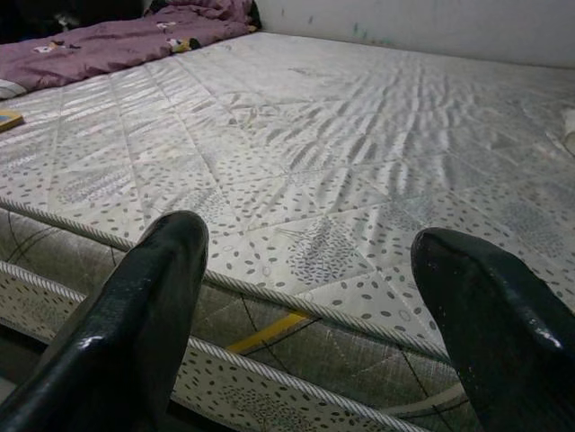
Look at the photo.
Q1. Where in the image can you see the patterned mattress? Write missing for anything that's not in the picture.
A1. [359, 163]

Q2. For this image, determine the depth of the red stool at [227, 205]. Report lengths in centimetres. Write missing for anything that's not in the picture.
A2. missing

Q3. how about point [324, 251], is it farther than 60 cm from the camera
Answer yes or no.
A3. No.

